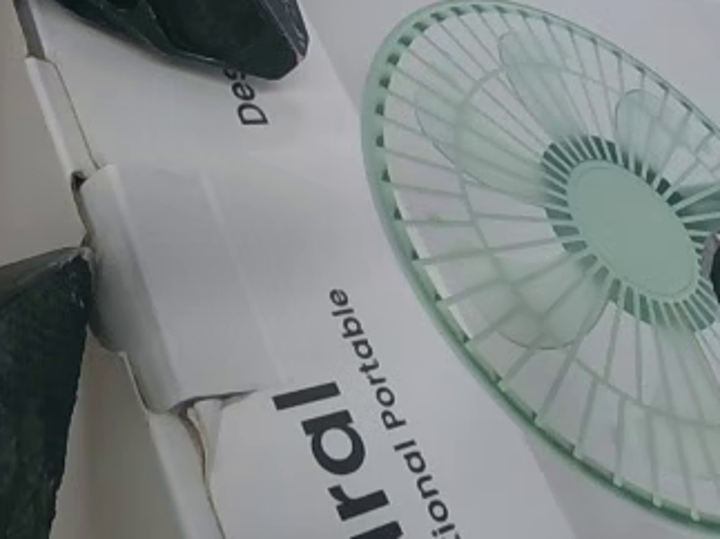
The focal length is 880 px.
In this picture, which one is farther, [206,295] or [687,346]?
[687,346]

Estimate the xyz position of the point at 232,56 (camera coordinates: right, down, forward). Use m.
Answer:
(-0.019, -0.031, 0.124)

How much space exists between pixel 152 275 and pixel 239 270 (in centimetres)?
1.2

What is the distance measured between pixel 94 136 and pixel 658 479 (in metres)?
0.094

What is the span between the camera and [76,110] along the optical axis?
0.111 m

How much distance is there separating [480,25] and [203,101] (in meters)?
0.072

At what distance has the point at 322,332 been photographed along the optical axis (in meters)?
0.114

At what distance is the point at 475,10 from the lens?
176 mm

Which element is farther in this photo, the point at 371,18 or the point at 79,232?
the point at 371,18

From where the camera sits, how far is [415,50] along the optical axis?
0.159 m

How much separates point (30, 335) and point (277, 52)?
0.197 feet

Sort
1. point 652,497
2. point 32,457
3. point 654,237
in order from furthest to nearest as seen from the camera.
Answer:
point 654,237 > point 652,497 > point 32,457

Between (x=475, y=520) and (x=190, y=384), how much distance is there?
4.0 centimetres

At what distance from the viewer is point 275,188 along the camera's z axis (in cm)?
12.3

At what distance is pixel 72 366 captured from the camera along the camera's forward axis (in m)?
0.093

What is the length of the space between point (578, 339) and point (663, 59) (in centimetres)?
10.0

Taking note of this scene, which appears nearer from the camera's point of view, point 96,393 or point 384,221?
point 96,393

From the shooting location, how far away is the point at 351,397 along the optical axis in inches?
4.39

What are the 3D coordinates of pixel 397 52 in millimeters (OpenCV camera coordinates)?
(7, -39, 155)

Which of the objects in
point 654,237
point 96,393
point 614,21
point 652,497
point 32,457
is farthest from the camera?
point 614,21

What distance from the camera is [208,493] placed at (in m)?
0.097

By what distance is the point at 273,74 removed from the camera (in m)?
0.129

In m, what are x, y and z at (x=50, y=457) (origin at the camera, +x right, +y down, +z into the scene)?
(-0.030, 0.018, 0.085)
